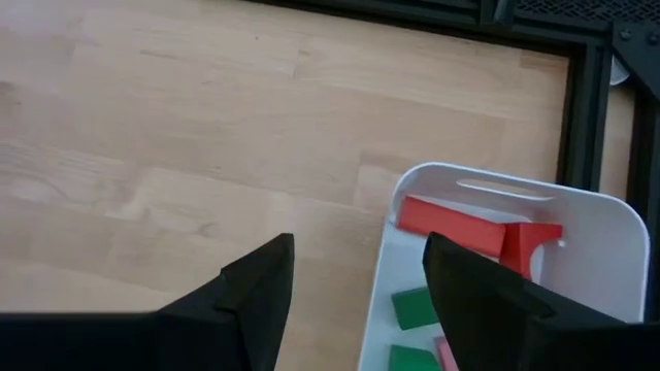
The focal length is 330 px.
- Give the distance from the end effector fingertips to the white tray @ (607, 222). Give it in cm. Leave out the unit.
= 17.5
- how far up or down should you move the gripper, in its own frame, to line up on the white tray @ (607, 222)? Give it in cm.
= 3.2 down
